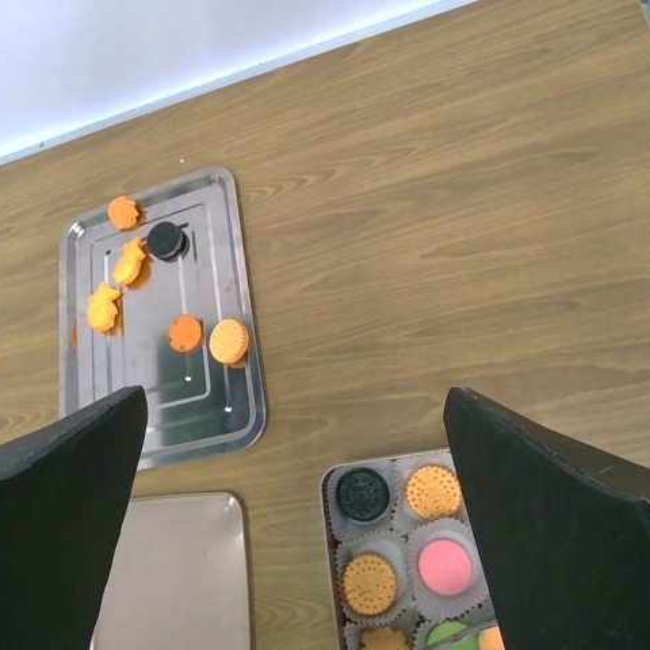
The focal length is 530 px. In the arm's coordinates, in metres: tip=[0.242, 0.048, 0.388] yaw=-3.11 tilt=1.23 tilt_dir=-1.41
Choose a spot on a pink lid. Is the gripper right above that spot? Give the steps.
Pink lid: at (443, 562)
Spot straight below the gripper: (430, 467)
Error right in the picture ≈ 0.005 m
Error up in the picture ≈ -0.080 m
Picture right, in the arm's axes = (cos(yaw), sin(yaw)) = (cos(-3.11), sin(-3.11)) = (-1.000, -0.032)
Picture up, in the arm's axes = (-sin(yaw), cos(yaw)) = (0.032, -1.000)
Move = error right × picture right + error up × picture up = 0.005 × (-1.000, -0.032) + (-0.080) × (0.032, -1.000) = (-0.008, 0.080) m
Goal = tip + move = (0.242, 0.048) + (-0.008, 0.080) = (0.234, 0.128) m
Distance to move = √((-0.008)² + 0.080²) = 0.080 m
Lined up (within 0.02 m)? 0.080 ≥ 0.02, so no
